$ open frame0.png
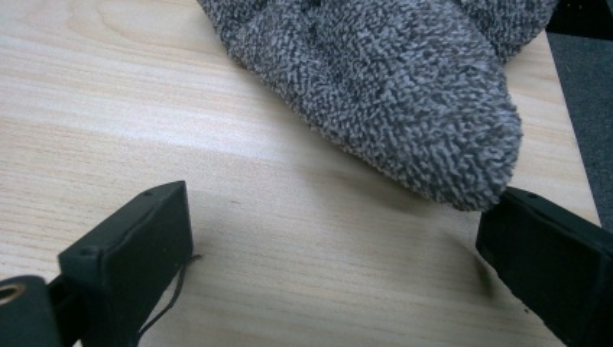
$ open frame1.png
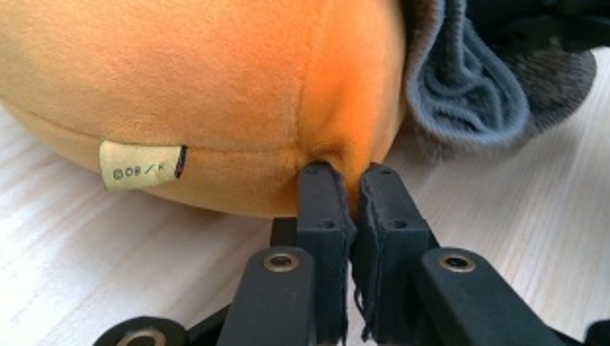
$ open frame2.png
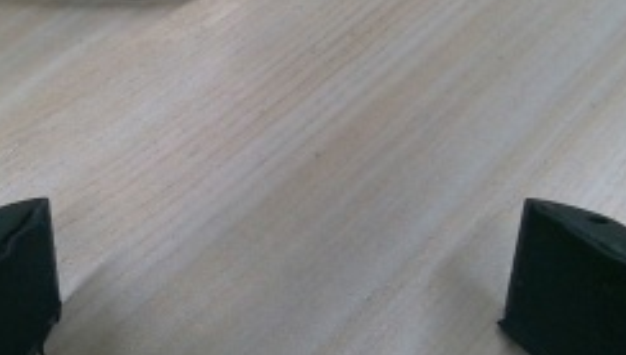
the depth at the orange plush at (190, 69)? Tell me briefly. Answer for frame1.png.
It's roughly 9.4cm from the lens.
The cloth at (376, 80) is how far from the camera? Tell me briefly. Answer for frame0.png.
Maybe 8.3cm.
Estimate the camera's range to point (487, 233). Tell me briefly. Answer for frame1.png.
16.9cm.
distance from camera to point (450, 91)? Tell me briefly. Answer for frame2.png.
13.2cm, roughly.
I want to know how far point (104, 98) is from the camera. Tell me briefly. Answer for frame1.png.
Roughly 9.7cm from the viewpoint.
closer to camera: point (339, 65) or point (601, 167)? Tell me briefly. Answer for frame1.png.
The nearer one is point (339, 65).
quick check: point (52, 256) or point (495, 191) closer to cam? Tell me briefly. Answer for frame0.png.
I'd say point (495, 191).
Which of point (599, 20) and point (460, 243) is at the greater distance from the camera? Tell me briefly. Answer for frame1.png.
Probably point (460, 243).
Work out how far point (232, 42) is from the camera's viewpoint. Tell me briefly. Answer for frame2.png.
About 13.3cm from the camera.
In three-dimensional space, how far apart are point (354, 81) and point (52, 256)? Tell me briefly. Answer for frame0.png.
10.5cm or so.
